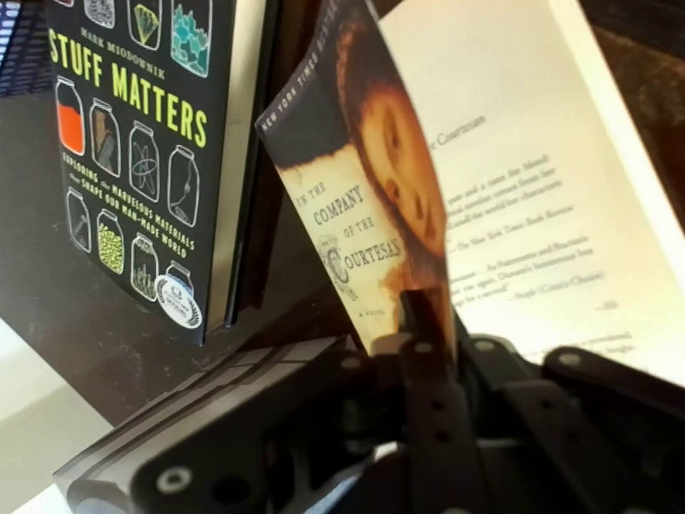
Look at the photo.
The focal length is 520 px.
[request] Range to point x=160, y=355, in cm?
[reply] 42.6 cm, roughly.
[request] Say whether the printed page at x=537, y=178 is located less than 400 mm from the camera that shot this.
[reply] Yep
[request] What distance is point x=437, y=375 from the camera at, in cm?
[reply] It's about 11.4 cm away.
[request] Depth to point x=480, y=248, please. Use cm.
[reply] The camera is 22.2 cm from point x=480, y=248.
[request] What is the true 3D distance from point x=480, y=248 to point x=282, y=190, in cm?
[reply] 11.6 cm or so.
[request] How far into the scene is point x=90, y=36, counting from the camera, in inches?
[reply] It's about 10.9 in away.
